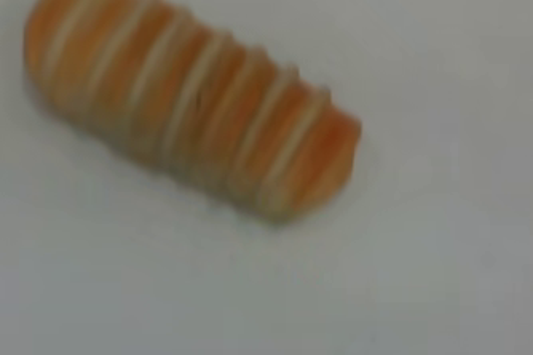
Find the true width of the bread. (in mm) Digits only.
58

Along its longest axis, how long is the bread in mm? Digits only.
134

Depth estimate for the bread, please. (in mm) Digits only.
356

